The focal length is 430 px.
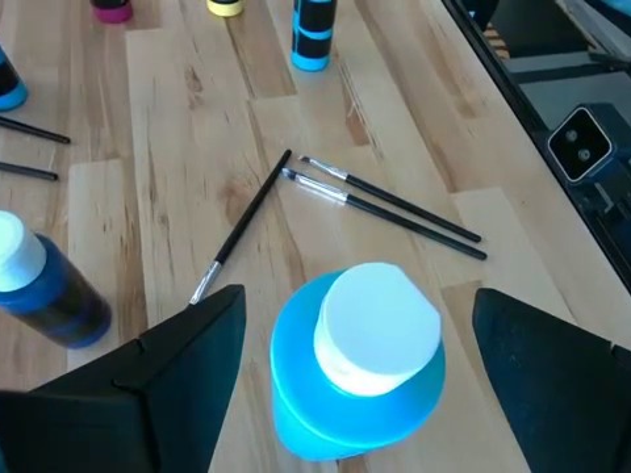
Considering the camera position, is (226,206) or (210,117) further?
(210,117)

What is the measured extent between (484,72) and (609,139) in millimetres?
142

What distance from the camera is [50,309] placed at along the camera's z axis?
194mm

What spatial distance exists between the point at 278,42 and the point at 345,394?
35.9 cm

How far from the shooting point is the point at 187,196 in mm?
299

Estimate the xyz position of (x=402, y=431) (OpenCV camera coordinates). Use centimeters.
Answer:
(2.3, 5.0, 10.9)

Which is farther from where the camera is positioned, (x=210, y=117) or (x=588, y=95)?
(x=588, y=95)

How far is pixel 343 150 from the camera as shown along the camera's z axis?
333 mm

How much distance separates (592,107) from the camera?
30.1cm

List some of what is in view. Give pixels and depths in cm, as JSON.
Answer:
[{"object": "teal white-capped bottle", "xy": [359, 354], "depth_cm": 9.0}]

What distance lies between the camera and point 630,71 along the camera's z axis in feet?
6.000

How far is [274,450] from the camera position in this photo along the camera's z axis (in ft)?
0.737

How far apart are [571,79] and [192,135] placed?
1945mm

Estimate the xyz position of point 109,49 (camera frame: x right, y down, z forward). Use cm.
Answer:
(-17.6, -16.0, 36.6)

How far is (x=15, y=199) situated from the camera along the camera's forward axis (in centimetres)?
28.6

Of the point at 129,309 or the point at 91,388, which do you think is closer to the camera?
the point at 91,388

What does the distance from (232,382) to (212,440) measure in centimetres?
1.4

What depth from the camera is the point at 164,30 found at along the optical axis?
1.262 feet
